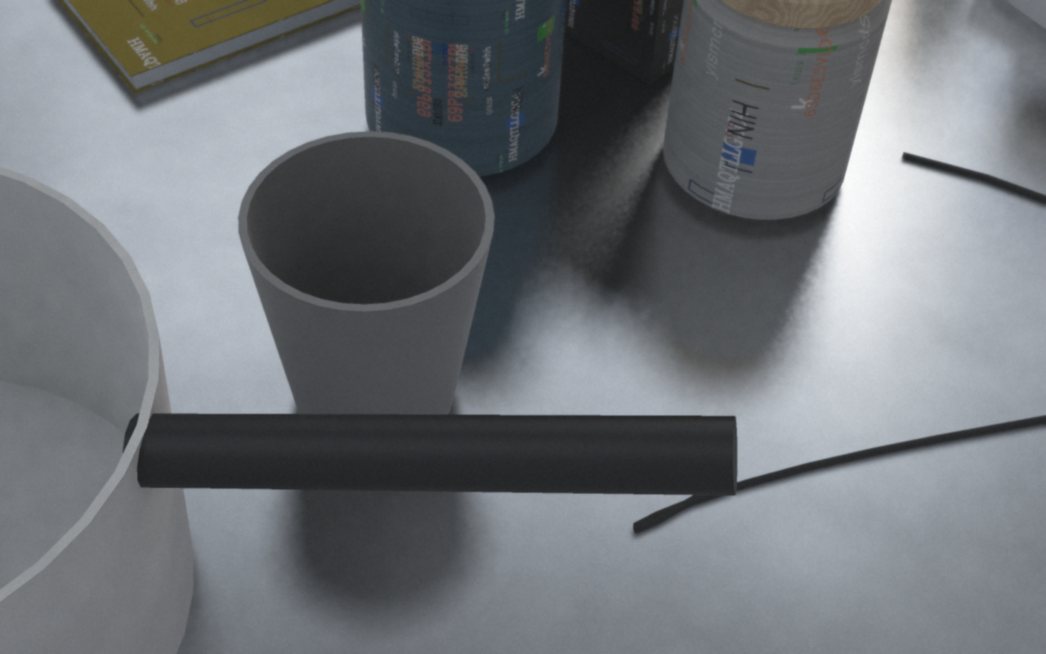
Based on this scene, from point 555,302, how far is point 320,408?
0.396 ft

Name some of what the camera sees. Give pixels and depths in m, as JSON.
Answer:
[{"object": "cup", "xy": [368, 251], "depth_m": 0.599}]

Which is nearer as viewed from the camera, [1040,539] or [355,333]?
[355,333]

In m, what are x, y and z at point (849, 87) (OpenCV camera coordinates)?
(0.130, -0.095, 0.629)

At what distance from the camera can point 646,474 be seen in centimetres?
42.1

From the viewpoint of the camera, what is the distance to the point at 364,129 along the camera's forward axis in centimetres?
70.9

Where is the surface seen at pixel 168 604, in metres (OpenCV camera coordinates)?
(-0.114, 0.089, 0.509)

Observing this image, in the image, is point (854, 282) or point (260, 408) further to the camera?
point (854, 282)

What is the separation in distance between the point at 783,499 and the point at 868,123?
0.728ft

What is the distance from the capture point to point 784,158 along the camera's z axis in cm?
64.7

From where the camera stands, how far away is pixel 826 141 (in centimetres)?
64.7

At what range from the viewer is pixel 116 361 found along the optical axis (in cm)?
55.1

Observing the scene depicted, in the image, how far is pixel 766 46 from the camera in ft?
1.989

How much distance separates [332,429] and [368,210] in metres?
0.163

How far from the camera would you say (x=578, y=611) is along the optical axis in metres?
0.549

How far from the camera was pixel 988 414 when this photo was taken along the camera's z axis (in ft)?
2.016

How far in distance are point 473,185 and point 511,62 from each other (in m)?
0.108

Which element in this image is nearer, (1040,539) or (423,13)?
(1040,539)
